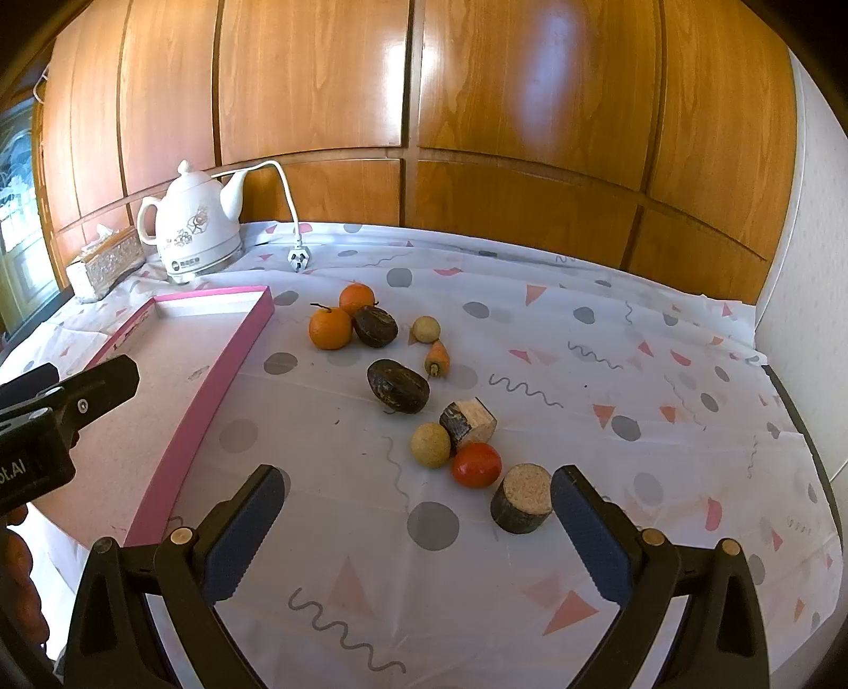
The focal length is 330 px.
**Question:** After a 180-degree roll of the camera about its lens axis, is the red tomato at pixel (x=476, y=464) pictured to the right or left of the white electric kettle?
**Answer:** left

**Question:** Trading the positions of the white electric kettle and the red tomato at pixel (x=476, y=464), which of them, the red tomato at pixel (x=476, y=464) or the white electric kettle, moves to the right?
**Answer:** the white electric kettle

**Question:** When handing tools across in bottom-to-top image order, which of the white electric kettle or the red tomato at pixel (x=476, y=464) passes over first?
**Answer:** the red tomato

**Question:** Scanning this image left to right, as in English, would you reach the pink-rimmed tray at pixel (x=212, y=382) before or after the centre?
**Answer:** before

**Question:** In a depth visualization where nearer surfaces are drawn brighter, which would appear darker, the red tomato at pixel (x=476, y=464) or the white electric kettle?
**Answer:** the white electric kettle

